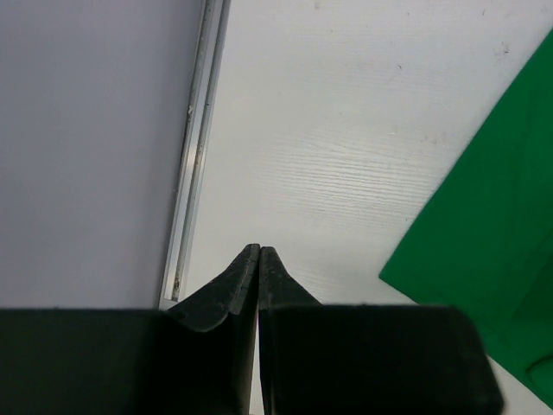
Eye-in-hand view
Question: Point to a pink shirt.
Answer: can't see any pink shirt

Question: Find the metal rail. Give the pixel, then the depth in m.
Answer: (194, 146), 0.402 m

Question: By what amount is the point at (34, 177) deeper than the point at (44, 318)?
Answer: about 0.218 m

